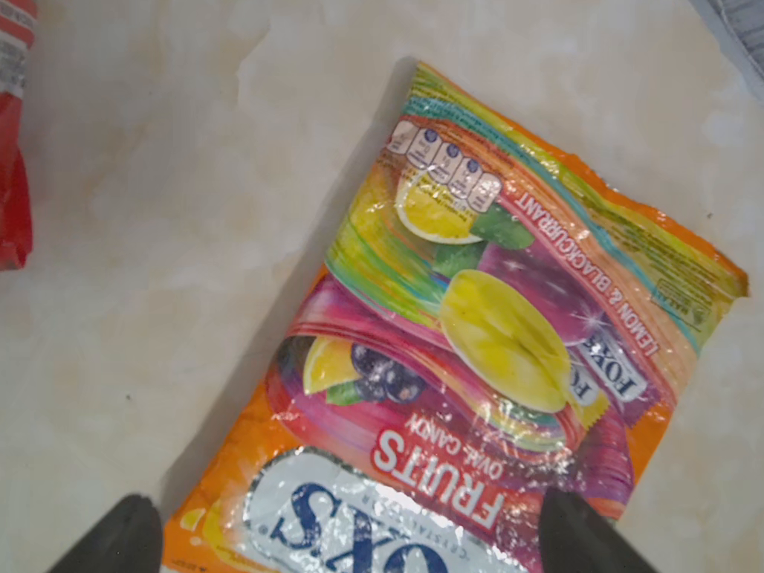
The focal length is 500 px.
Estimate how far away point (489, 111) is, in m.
0.173
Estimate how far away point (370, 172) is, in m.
0.165
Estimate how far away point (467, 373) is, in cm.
15.9
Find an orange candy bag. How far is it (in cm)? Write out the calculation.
Pixel: (504, 326)
Endpoints: (297, 316), (628, 498)
Span in pixels = √((628 − 297)² + (498 − 316)²) = 378 px
Real span ≈ 12.5 cm
Depth = focal length × real span / span in pixels = 500 × 12.5 / 378 = 16.5 cm
